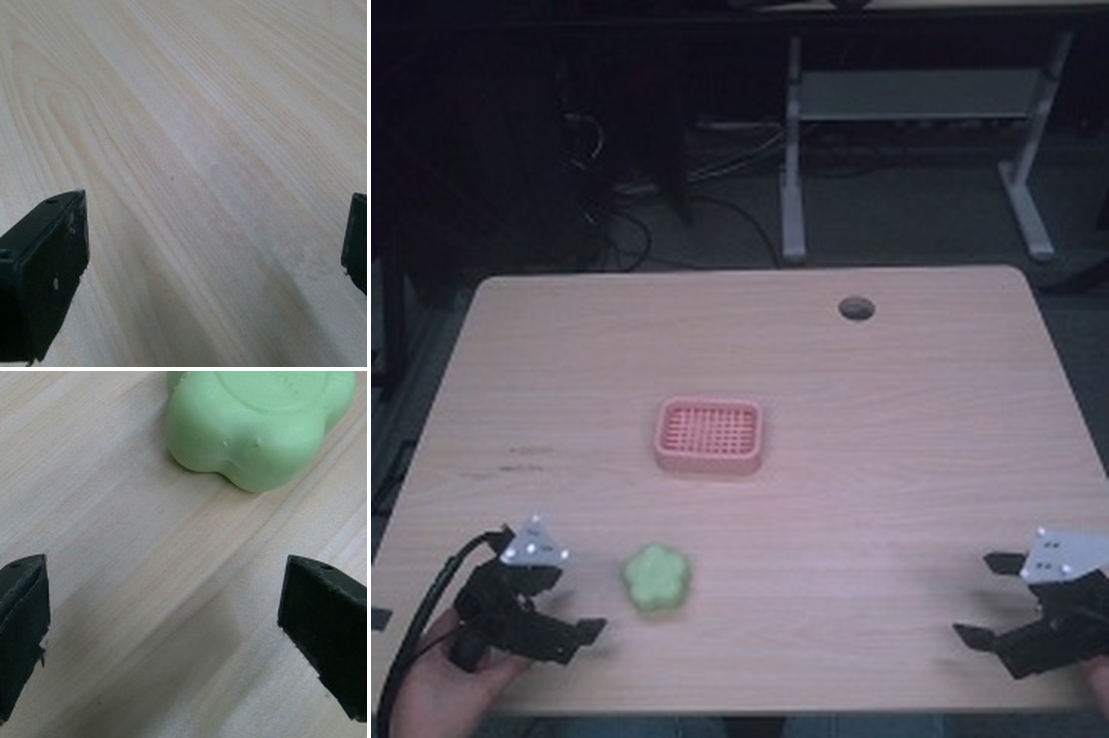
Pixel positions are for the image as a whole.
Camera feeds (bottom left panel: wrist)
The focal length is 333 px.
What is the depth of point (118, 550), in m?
0.127
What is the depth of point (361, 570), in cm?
13.0
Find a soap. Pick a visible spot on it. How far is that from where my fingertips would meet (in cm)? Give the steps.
Where the fingertips would meet: at (164, 576), depth ≈ 11.4 cm
Soap: at (259, 420), depth ≈ 10.2 cm
Ahead = object depth − fingertip depth = 10.2 − 11.4 = -1.2 cm
Right of the fingertips ≈ 2.8 cm
Down from the fingertips ≈ -4.9 cm
Straight-line distance = √(ahead² + right² + down²) = √((-1.2)² + 2.8² + (-4.9)²) = 5.8 cm
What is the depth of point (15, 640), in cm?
7.2
